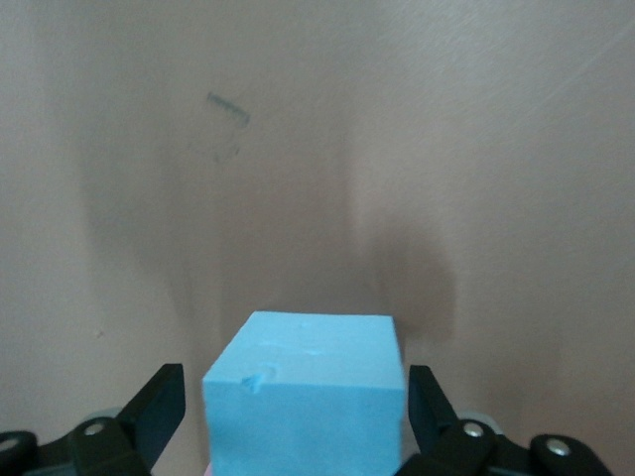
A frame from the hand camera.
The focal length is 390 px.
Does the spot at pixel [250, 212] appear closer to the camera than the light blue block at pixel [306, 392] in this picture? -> nope
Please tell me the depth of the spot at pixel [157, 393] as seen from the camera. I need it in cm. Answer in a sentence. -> The z-distance from the camera to the spot at pixel [157, 393] is 12.7 cm.
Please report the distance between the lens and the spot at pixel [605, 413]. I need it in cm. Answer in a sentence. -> Measured from the camera, the spot at pixel [605, 413] is 16.2 cm away.
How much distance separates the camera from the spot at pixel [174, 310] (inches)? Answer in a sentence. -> The spot at pixel [174, 310] is at a depth of 6.8 in.
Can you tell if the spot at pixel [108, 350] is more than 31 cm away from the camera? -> nope
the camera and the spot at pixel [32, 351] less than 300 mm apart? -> yep
